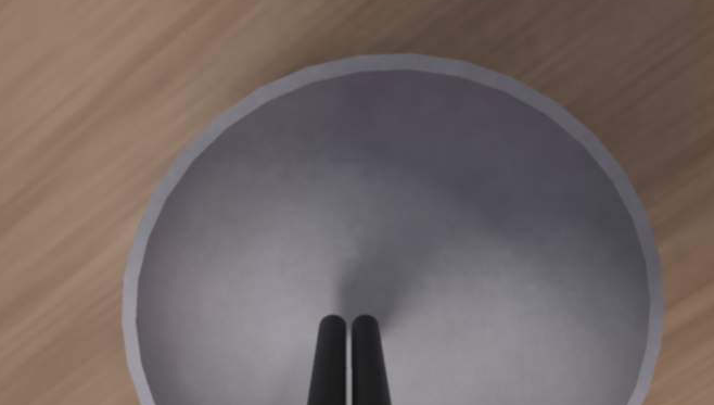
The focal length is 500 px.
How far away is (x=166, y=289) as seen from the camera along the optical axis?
0.11 m

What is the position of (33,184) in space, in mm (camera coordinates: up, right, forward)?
(5, -86, 130)

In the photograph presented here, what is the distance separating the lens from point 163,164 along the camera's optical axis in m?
0.13

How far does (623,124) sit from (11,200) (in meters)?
0.16

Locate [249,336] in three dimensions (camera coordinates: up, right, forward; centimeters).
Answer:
(-3.6, -2.9, 13.1)

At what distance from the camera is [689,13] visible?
123 mm

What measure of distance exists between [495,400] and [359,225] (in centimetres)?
5.9

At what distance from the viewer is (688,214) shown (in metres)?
0.13

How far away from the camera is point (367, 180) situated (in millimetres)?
126

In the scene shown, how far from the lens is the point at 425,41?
124 millimetres

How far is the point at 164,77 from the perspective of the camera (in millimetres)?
125

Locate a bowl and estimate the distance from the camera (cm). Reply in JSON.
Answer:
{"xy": [409, 239], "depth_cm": 12.9}

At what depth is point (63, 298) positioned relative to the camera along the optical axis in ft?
0.45

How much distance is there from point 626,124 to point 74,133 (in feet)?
0.47

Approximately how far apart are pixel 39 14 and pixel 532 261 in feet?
0.45
